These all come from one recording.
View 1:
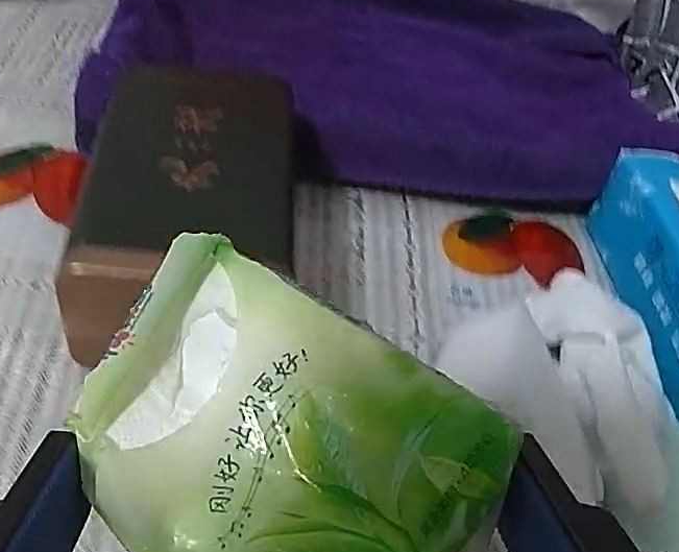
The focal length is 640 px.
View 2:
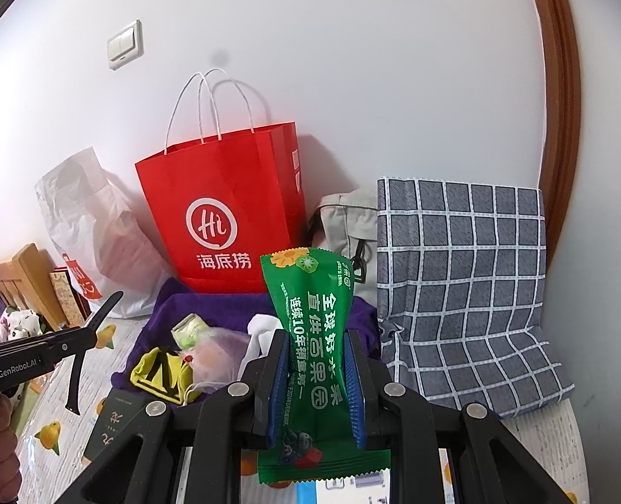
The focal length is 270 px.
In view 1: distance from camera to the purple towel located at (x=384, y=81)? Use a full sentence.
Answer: The camera is separated from the purple towel located at (x=384, y=81) by 0.396 metres.
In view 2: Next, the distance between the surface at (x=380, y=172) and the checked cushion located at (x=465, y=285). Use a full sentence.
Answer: From the surface at (x=380, y=172) to the checked cushion located at (x=465, y=285) it is 0.235 metres.
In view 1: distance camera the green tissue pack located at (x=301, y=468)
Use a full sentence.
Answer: The z-distance from the camera to the green tissue pack located at (x=301, y=468) is 0.099 metres.
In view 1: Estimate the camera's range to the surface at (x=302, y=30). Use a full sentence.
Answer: The distance from the camera to the surface at (x=302, y=30) is 0.418 metres.
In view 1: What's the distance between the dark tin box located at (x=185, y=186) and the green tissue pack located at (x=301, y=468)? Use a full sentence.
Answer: The segment joining the dark tin box located at (x=185, y=186) and the green tissue pack located at (x=301, y=468) has a length of 0.145 metres.
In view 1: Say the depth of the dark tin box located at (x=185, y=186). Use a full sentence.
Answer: The camera is separated from the dark tin box located at (x=185, y=186) by 0.221 metres.
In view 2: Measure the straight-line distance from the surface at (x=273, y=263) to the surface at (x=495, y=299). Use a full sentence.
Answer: A straight line from the surface at (x=273, y=263) to the surface at (x=495, y=299) would be 0.324 metres long.
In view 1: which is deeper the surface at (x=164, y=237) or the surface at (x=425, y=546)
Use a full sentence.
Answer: Measured from the camera, the farther of the surface at (x=164, y=237) and the surface at (x=425, y=546) is the surface at (x=164, y=237).
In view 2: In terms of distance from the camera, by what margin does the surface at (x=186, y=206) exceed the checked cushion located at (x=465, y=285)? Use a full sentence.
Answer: The surface at (x=186, y=206) sits deeper in the scene than the checked cushion located at (x=465, y=285), by 0.058 metres.
